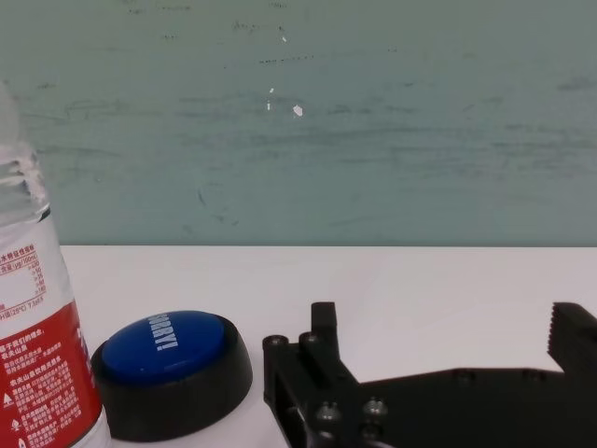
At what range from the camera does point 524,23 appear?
41.4 centimetres

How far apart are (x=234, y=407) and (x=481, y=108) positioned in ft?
0.966

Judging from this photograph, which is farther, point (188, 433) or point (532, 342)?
point (532, 342)

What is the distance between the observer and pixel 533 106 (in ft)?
1.417

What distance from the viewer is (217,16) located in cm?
47.5

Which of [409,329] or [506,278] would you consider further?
[506,278]

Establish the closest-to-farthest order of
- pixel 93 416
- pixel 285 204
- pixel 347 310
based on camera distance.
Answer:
pixel 93 416 < pixel 347 310 < pixel 285 204

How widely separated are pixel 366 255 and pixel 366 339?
0.141m

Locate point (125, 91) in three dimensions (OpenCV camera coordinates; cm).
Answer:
(-16.7, -12.9, 52.2)

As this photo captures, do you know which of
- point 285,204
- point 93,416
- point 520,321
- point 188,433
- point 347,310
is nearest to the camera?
point 93,416

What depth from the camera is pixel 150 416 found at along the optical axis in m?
0.275

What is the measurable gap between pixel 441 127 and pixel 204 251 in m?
0.243

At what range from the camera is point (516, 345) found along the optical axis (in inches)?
12.98

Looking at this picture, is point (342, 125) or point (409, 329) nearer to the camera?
point (409, 329)

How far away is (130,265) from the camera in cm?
52.2

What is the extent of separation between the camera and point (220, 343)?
0.300 m

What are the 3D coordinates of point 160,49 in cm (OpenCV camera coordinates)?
(-12.8, -15.9, 49.8)

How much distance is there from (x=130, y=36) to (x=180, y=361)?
0.337 meters

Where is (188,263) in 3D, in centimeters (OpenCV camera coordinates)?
(-10.6, 2.9, 50.9)

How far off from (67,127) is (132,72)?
9.4cm

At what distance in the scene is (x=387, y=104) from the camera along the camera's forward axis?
0.460 metres

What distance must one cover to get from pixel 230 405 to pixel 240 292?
0.151 m

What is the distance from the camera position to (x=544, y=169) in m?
0.445
